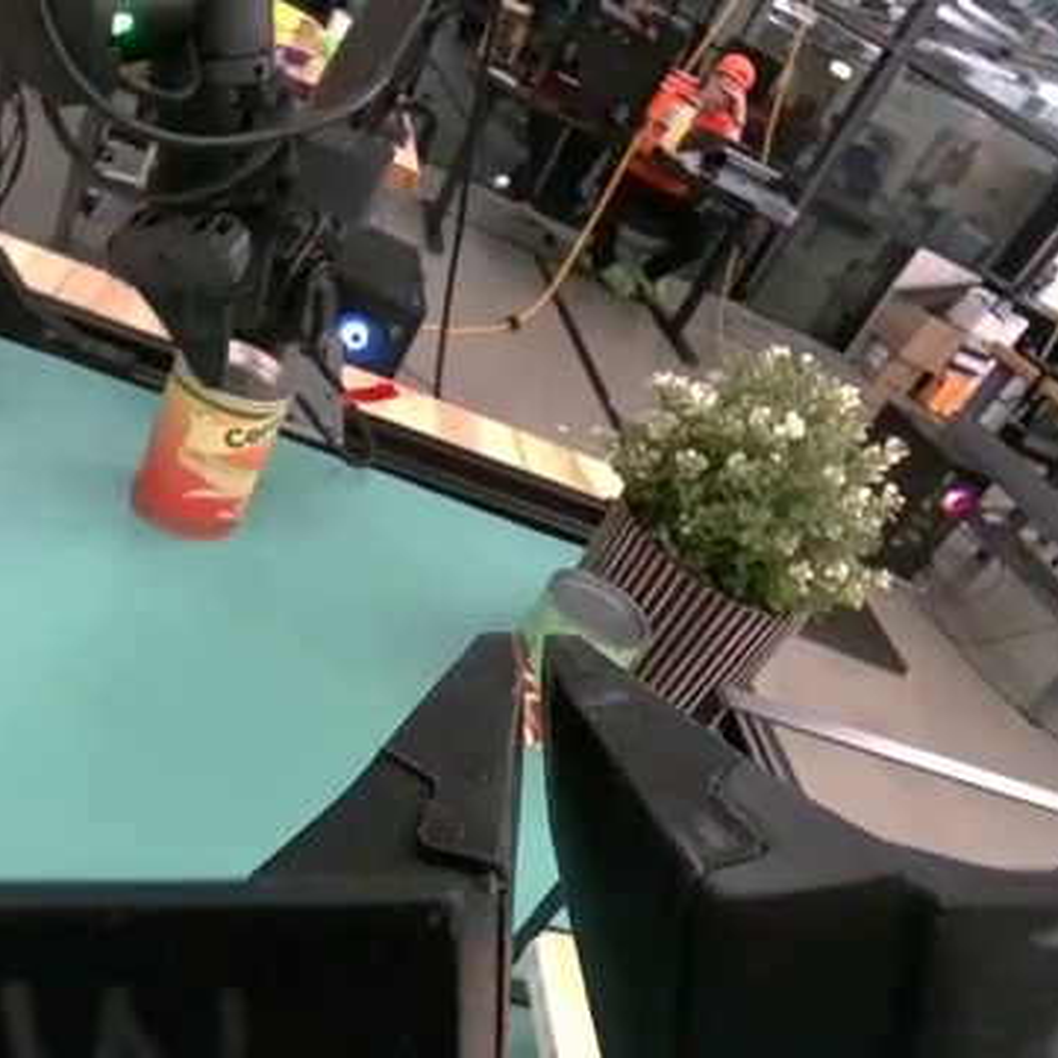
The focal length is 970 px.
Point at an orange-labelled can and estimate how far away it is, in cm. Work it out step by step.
Position in the image: (216, 445)
Endpoints: (176, 534), (245, 346)
Apparent size = √((245 - 176)² + (534 - 346)²) = 200 px
Real size ≈ 11.6 cm
Depth = focal length · real size / apparent size = 970 · 11.6 / 200 = 56.3 cm
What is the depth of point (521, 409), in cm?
295.7
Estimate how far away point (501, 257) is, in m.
3.982
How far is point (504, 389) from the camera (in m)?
3.030
